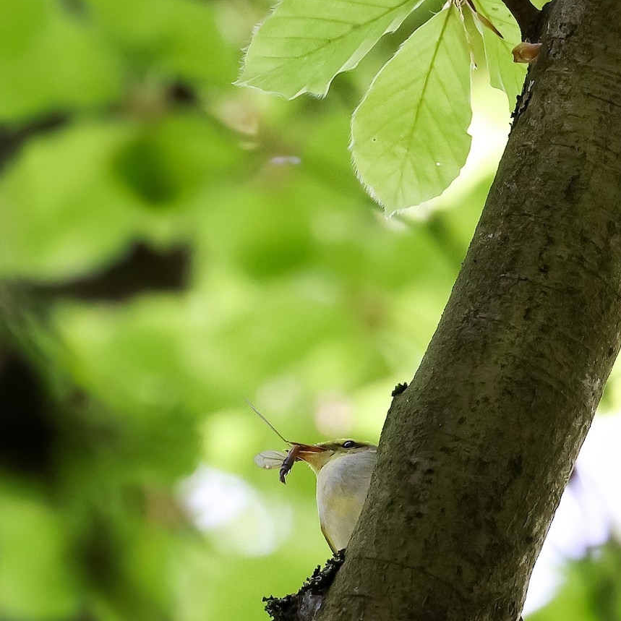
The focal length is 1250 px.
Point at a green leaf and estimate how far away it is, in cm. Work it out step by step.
Position in the image: (416, 118)
Opposite edges: (386, 211), (450, 8)
Size in pixels = sqrt((450 - 386)^2 + (211 - 8)^2) = 213 px
Actual size ≈ 6.2 cm
Distance from the camera = focal length * actual size / size in pixels = 1250 * 6.2 / 213 = 36.4 cm
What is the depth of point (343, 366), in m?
0.520
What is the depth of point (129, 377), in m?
0.502
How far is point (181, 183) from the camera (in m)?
0.487
